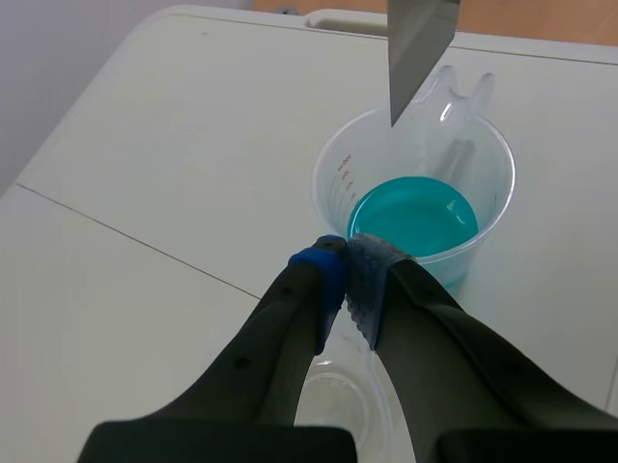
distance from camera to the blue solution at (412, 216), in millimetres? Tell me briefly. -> 250 mm or so.
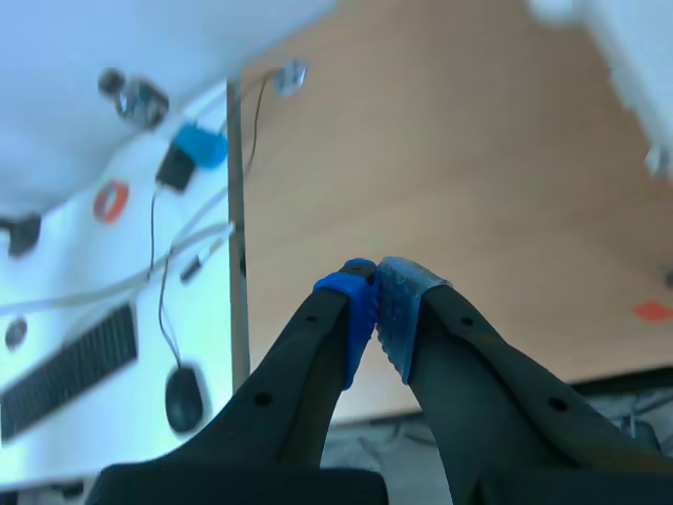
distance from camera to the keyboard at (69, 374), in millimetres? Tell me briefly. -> 785 mm or so.
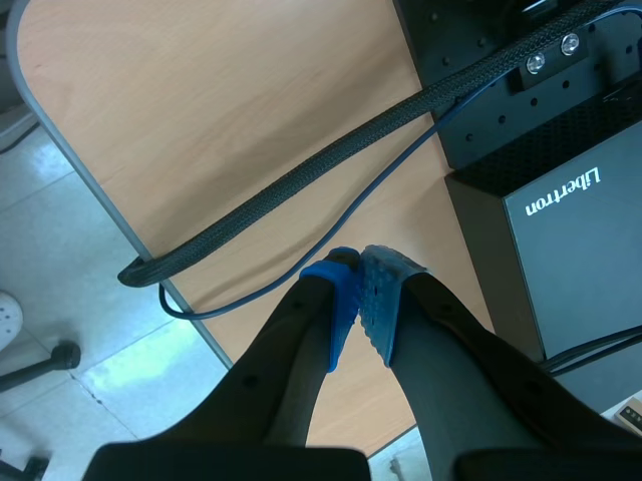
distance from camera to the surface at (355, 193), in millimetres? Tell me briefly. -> 312 mm or so.
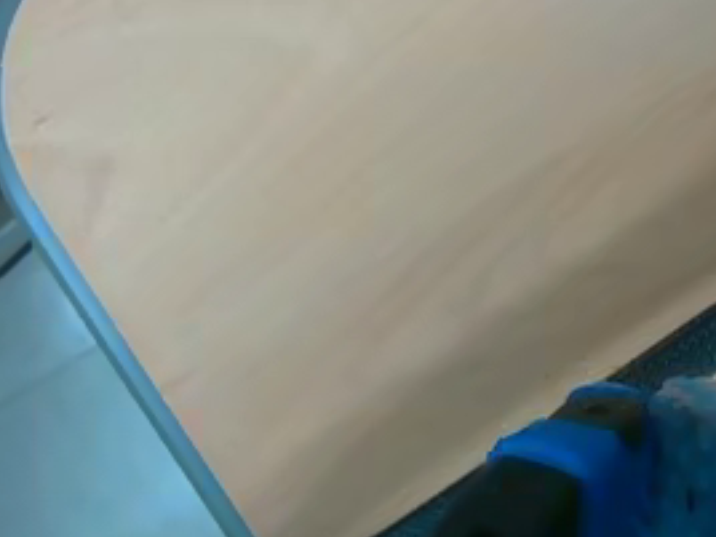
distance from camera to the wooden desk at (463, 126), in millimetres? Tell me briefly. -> 278 mm or so.
